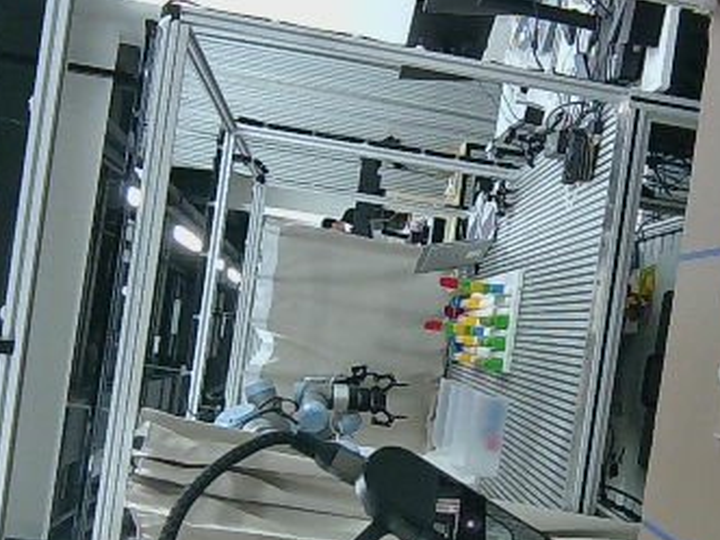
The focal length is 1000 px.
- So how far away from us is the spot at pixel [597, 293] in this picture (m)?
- about 2.091 metres
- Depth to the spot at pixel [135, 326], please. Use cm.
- about 207.8 centimetres
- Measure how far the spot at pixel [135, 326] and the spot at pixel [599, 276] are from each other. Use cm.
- about 96.2 centimetres
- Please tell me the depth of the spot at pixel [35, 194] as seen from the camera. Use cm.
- about 150.3 centimetres
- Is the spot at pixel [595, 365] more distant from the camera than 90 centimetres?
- yep
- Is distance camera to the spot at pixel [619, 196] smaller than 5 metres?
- yep
